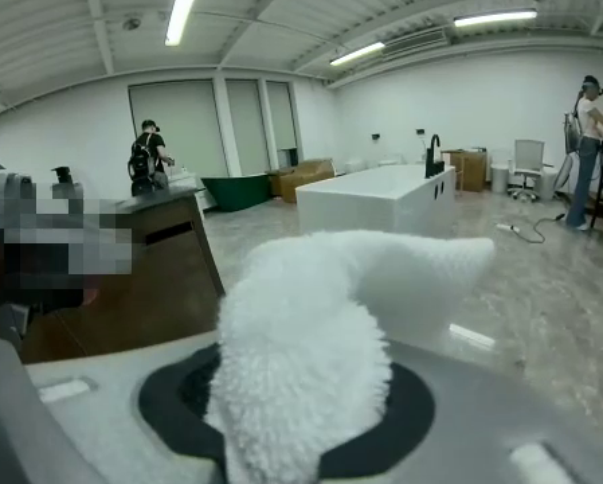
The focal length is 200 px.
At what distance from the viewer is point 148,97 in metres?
2.473

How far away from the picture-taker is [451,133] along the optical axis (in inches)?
131.54

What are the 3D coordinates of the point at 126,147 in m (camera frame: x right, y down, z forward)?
(-2.836, -1.510, 2.448)

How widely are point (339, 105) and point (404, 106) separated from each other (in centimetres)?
191.5

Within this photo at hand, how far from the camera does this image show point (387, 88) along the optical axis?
12.609 feet

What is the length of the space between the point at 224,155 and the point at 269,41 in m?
2.321

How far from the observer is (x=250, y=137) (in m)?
3.962

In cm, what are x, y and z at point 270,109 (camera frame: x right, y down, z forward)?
(-67.1, -300.4, 406.1)

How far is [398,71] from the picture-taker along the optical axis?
3.484 metres

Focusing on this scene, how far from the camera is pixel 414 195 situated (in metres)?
0.979

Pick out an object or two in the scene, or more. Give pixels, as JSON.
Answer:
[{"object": "white towel", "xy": [308, 331]}]

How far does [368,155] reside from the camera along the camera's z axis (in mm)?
5012

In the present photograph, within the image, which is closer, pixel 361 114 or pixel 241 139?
pixel 241 139

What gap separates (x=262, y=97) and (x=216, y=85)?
1050 mm

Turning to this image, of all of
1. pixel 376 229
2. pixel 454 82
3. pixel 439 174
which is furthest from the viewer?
pixel 454 82

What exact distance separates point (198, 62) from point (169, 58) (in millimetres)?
505

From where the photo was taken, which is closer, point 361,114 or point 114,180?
point 114,180

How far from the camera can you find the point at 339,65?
3.896m
